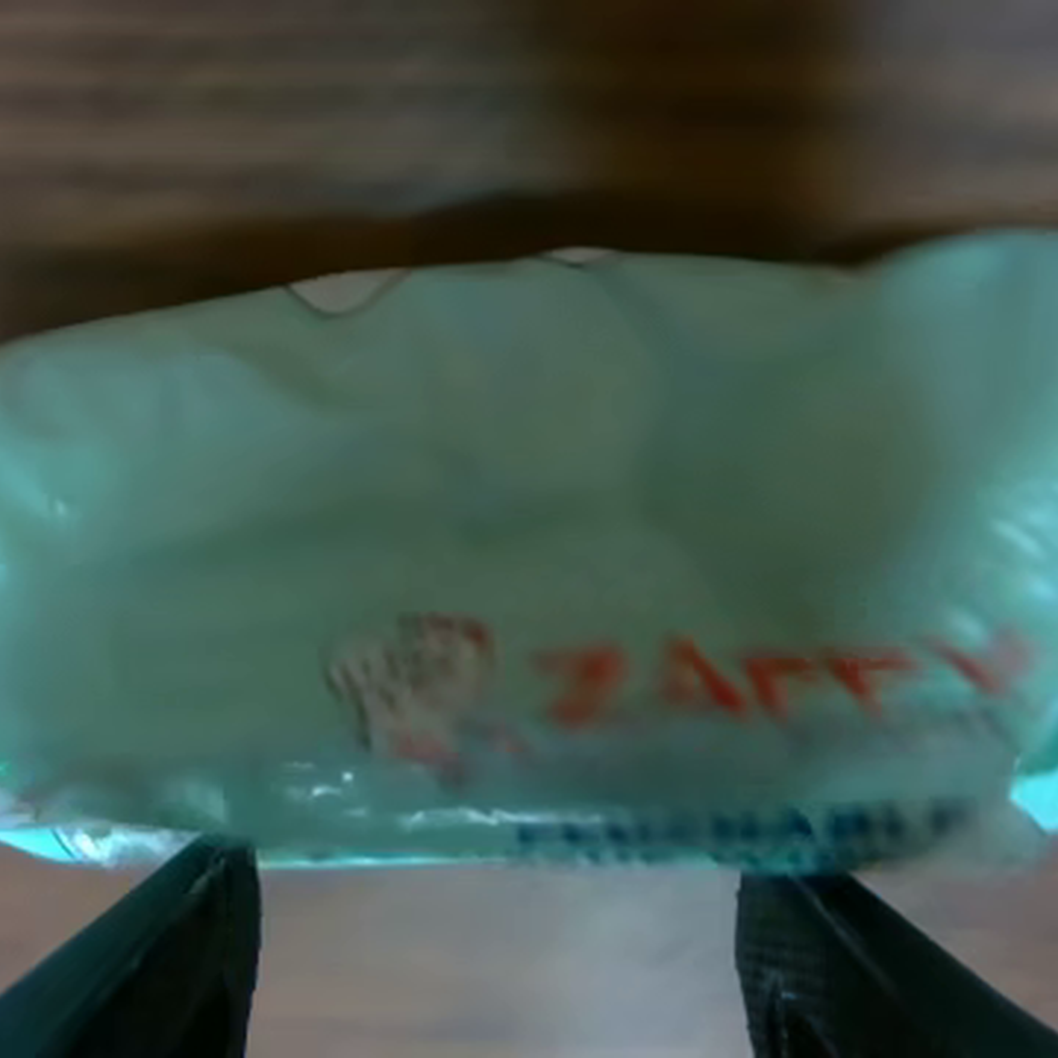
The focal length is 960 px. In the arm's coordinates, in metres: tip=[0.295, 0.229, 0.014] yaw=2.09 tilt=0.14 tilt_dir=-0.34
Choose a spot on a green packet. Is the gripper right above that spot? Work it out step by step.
Green packet: pixel (586, 556)
Going straight down, the gripper lands at: (518, 710)
Offset right in the picture ≈ 0.007 m
Offset up in the picture ≈ 0.036 m
Picture right, in the arm's axes = (cos(yaw), sin(yaw)) = (cos(2.09), sin(2.09)) = (-0.496, 0.868)
Picture up, in the arm's axes = (-sin(yaw), cos(yaw)) = (-0.868, -0.496)
Move = offset right × picture right + offset up × picture up = 0.007 × (-0.496, 0.868) + 0.036 × (-0.868, -0.496) = (-0.035, -0.012) m
Target = tip + move = (0.295, 0.229) + (-0.035, -0.012) = (0.260, 0.217) m
Length of the move = √((-0.035)² + (-0.012)²) = 0.037 m
Lined up (within 0.02 m)? 0.037 ≥ 0.02, so no
